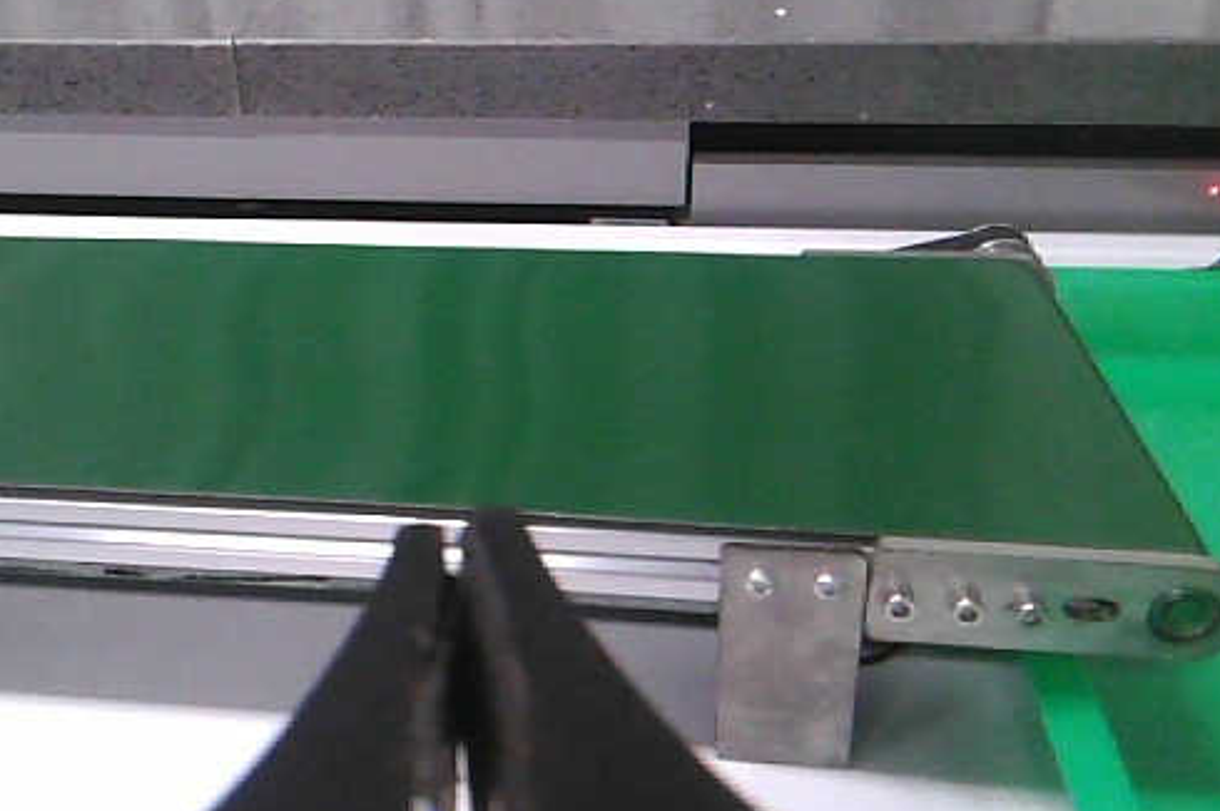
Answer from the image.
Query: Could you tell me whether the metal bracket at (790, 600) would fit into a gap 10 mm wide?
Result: no
